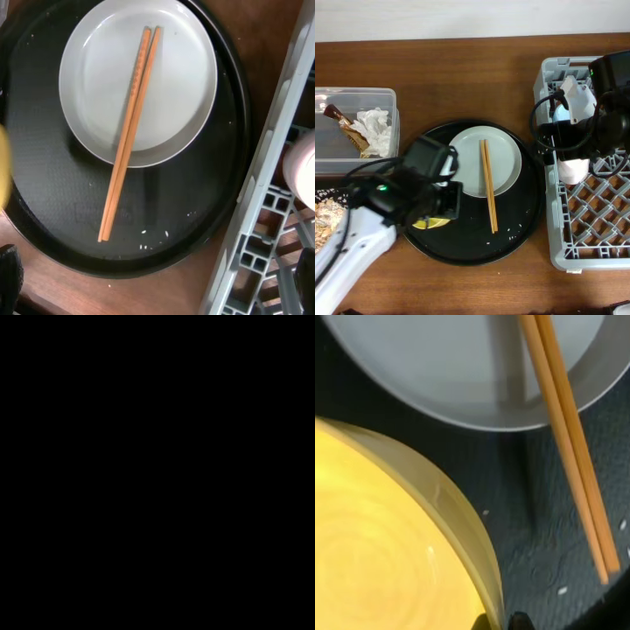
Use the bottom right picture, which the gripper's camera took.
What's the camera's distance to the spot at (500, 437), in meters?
approx. 0.236 meters
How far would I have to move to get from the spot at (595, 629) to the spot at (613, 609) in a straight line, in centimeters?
approx. 1.7 centimeters
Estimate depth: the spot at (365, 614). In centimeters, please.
approx. 14.1 centimeters
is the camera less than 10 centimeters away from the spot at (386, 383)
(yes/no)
no
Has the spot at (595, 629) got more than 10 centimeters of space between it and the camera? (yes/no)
yes
